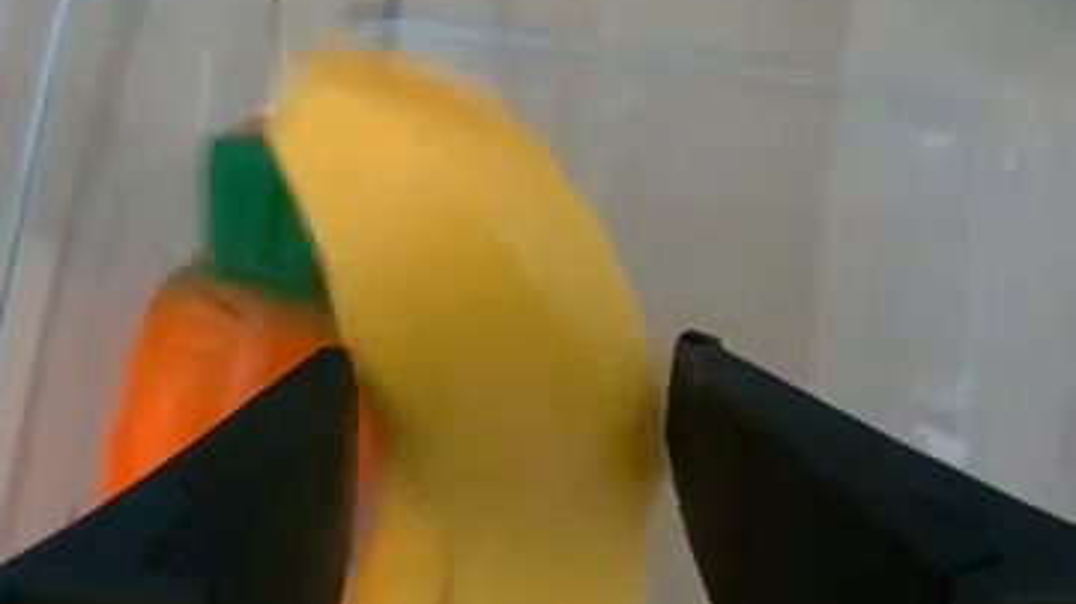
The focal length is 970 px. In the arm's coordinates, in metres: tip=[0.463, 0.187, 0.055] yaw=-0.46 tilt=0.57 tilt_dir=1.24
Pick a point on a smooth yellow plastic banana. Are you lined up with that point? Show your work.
Smooth yellow plastic banana: pixel (476, 279)
Spot straight below the gripper: (505, 384)
Offset right in the image ≈ -0.002 m
Offset up in the image ≈ 0.007 m
Image right, in the arm's axes = (cos(yaw), sin(yaw)) = (cos(-0.46), sin(-0.46)) = (0.896, -0.444)
Image up, in the arm's axes = (-sin(yaw), cos(yaw)) = (0.444, 0.896)
Move = offset right · image right + offset up · image up = -0.002 · (0.896, -0.444) + 0.007 · (0.444, 0.896) = (0.001, 0.007) m
New position = tip + move = (0.463, 0.187) + (0.001, 0.007) = (0.464, 0.194) m
Distance to move = √(0.001² + 0.007²) = 0.007 m
Lined up (within 0.02 m)? 0.007 < 0.02, so yes
